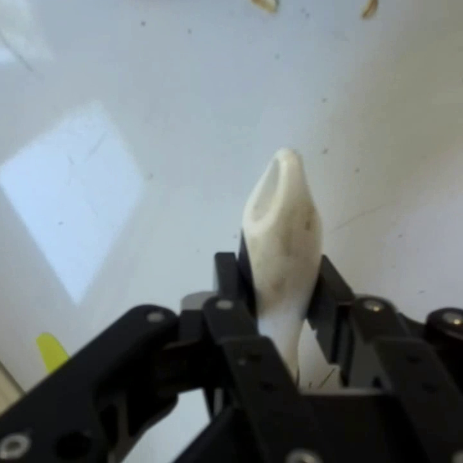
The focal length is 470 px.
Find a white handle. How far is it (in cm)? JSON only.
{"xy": [281, 219], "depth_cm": 15.1}
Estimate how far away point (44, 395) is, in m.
0.092
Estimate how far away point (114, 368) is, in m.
0.099
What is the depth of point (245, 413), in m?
0.080
